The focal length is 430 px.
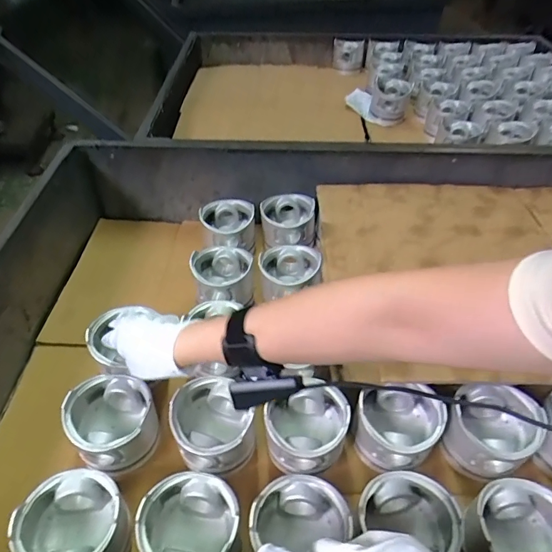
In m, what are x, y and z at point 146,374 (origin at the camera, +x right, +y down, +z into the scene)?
(-0.141, 0.107, 0.473)

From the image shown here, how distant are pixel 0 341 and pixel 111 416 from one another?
0.187 meters

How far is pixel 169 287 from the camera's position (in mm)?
923

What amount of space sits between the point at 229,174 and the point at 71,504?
61.3 centimetres

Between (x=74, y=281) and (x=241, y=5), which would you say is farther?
(x=241, y=5)

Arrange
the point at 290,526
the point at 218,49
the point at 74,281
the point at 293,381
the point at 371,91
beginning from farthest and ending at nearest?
1. the point at 218,49
2. the point at 371,91
3. the point at 74,281
4. the point at 290,526
5. the point at 293,381

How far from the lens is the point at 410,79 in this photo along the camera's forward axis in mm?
1096

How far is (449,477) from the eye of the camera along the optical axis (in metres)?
0.569

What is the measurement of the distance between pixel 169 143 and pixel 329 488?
0.657 metres

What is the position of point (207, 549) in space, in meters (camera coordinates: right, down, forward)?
(-0.076, 0.302, 0.481)

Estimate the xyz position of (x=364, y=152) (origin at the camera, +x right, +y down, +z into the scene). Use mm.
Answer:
(170, -237, 833)

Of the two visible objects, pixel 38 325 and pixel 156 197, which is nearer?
pixel 38 325

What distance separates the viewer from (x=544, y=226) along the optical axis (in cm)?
80.3

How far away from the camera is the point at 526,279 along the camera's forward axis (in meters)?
0.256

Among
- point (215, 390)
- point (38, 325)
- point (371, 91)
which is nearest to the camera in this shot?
point (215, 390)

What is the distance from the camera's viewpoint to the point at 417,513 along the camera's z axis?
1.668ft

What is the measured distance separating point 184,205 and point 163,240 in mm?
88

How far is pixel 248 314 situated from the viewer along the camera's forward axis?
0.411 metres

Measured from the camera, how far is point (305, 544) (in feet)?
1.609

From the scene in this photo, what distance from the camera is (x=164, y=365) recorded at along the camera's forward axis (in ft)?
1.522

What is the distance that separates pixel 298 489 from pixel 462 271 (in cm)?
31.4

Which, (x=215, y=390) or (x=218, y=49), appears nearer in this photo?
(x=215, y=390)

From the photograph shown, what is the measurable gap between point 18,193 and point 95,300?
55.79 inches
